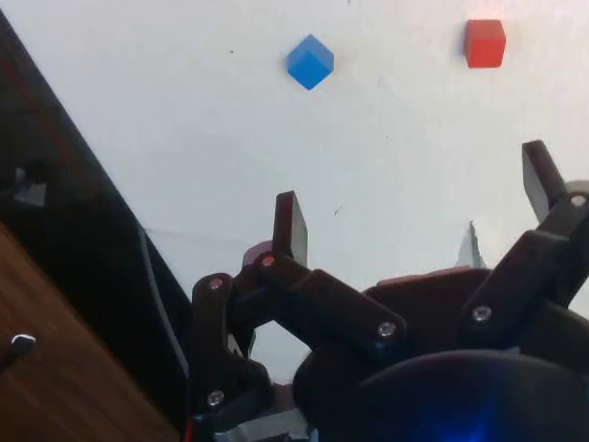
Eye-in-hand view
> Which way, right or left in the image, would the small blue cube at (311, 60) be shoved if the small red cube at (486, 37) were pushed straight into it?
left
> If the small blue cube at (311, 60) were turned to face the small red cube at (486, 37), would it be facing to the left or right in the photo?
right
